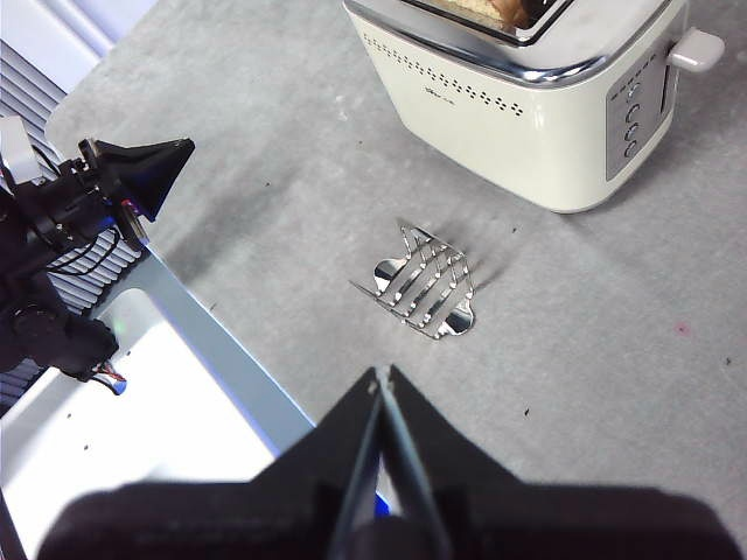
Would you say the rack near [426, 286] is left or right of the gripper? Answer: Right.
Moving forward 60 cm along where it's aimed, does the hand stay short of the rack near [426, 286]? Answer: No.
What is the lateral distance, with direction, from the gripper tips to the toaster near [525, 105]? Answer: Right 9.3 cm.
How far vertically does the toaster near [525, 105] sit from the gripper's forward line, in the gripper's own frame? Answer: Up 5.3 cm.
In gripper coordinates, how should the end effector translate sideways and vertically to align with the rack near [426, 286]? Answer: Right 4.1 cm, down 11.2 cm.
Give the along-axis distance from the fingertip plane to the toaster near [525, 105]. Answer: Approx. 25.9 cm.
